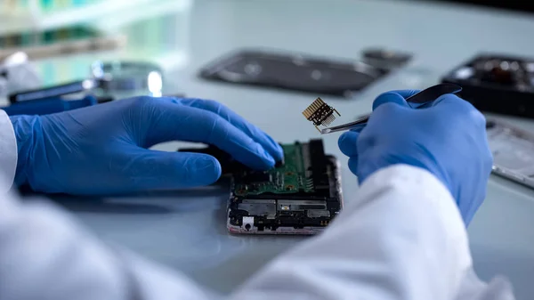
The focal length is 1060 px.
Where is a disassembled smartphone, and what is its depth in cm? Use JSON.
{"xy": [284, 192], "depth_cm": 68.6}
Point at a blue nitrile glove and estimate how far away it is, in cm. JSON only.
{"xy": [125, 145], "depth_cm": 69.5}
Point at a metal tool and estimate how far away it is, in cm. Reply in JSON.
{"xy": [411, 101], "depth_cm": 67.8}
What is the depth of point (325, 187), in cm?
69.5
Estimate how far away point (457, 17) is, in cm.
115.4
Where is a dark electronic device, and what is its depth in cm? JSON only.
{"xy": [300, 70], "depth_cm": 98.2}
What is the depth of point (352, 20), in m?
1.146
